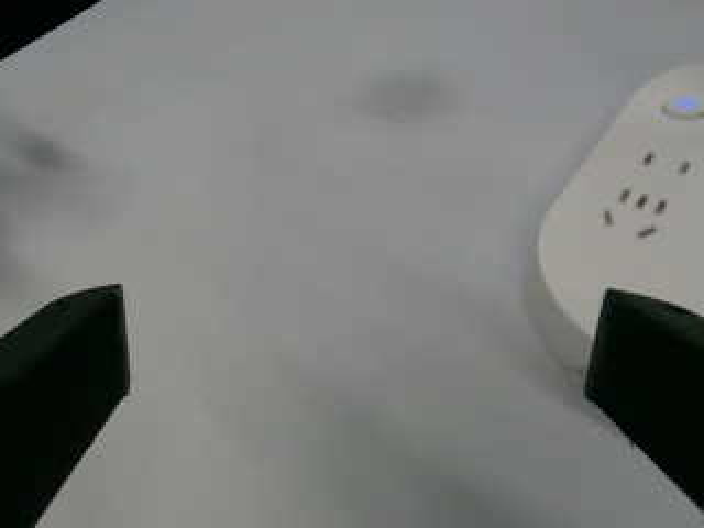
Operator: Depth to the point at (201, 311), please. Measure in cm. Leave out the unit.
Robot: 23.5
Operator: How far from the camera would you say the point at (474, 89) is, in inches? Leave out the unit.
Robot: 12.0
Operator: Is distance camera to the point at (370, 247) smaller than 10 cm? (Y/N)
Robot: N
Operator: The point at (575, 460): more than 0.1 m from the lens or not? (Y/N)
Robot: Y
